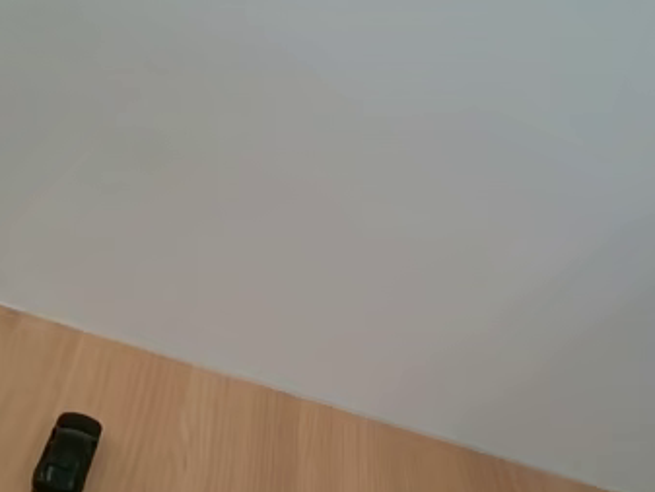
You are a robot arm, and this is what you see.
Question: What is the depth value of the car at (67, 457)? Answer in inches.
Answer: It's roughly 15.4 inches from the lens.

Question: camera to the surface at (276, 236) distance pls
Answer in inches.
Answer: The depth is 19.0 inches.

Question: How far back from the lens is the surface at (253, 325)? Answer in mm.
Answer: About 518 millimetres.

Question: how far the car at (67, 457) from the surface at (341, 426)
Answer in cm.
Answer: It's about 21.0 centimetres.

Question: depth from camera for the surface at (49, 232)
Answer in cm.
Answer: Maybe 48.0 centimetres.

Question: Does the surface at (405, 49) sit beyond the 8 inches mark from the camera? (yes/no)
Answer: yes

